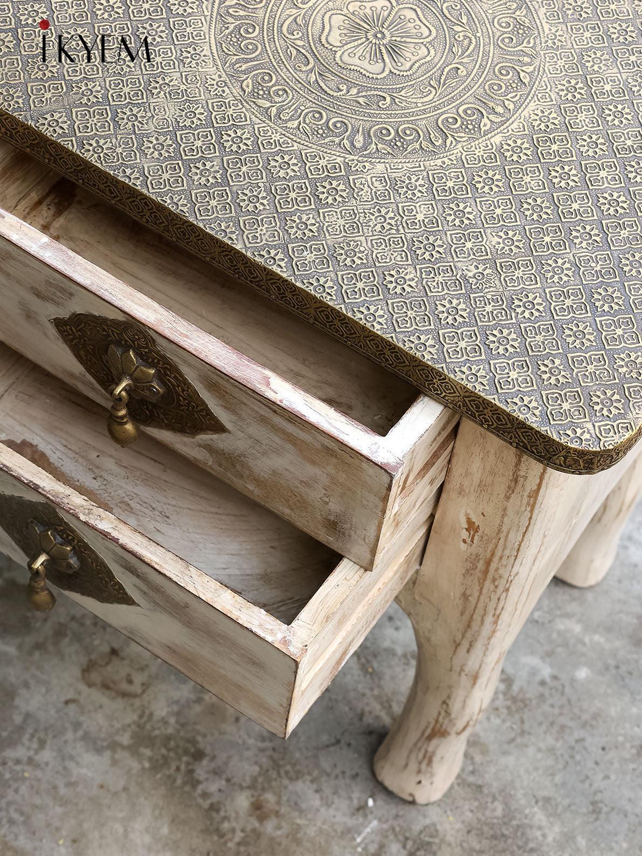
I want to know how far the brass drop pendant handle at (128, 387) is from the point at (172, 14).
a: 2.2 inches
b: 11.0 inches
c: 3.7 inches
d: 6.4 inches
b
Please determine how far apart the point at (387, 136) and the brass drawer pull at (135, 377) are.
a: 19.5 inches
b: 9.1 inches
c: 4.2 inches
b
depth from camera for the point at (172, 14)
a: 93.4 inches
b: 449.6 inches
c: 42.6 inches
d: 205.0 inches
c
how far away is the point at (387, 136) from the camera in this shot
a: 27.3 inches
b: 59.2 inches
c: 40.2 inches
c
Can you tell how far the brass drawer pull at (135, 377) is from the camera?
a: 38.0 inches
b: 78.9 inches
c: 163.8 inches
a
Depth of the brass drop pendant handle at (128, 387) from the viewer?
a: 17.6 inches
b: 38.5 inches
b
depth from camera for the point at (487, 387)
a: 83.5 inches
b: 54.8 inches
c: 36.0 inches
c
